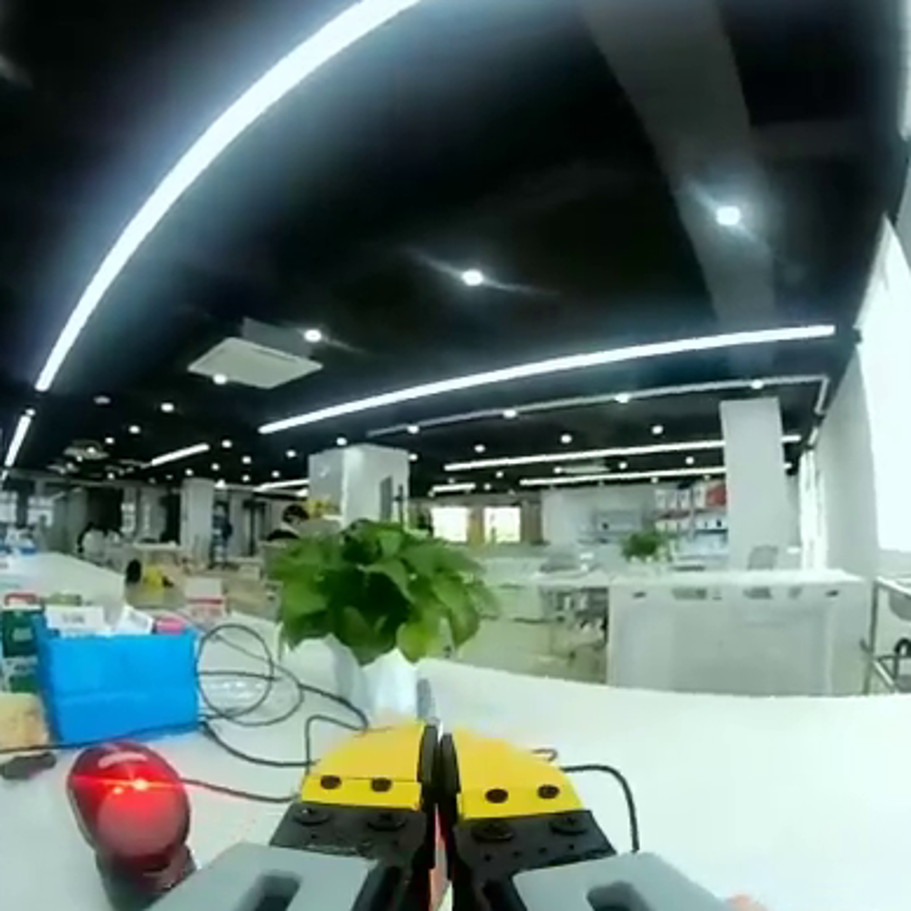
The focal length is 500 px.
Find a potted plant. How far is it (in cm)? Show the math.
Position in the image: (378, 591)
Opposite edges: (299, 539), (435, 650)
Apparent size = √((435 − 299)² + (650 − 539)²) = 176 px
True size ≈ 26.3 cm
Depth = focal length × true size ÷ apparent size = 500 × 26.3 ÷ 176 = 74.7 cm
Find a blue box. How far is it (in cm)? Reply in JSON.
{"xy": [108, 687], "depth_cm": 47.0}
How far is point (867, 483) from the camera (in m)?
3.101
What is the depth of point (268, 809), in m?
0.404
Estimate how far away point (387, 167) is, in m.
2.139
